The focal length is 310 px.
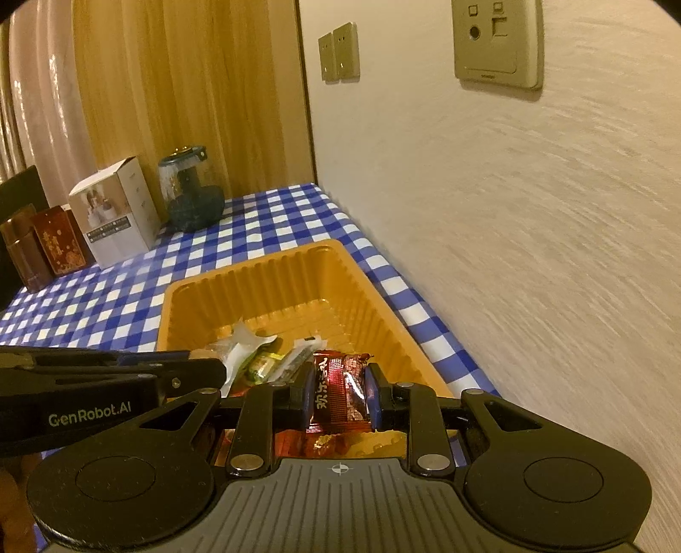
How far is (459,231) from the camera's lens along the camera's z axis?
0.276m

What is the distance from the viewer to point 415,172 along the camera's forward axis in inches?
12.60

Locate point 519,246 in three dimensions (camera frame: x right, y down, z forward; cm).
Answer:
(13.4, -3.5, 20.7)

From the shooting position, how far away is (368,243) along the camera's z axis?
49.5 centimetres

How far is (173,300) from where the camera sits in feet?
1.070

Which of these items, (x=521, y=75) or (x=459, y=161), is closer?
(x=521, y=75)

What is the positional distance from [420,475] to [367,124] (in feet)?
1.422

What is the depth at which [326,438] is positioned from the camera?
23.2 cm

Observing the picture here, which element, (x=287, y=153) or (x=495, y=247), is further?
(x=287, y=153)

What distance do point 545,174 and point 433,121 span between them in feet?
0.446

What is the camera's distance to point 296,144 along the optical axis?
690mm

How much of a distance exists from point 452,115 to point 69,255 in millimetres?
773

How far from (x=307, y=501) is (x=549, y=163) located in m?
0.210

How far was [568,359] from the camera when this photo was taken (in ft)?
0.580

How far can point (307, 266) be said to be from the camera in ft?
1.251

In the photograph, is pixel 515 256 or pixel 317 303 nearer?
pixel 515 256

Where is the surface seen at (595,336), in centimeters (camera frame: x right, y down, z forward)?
(16.1, 2.7, 15.1)
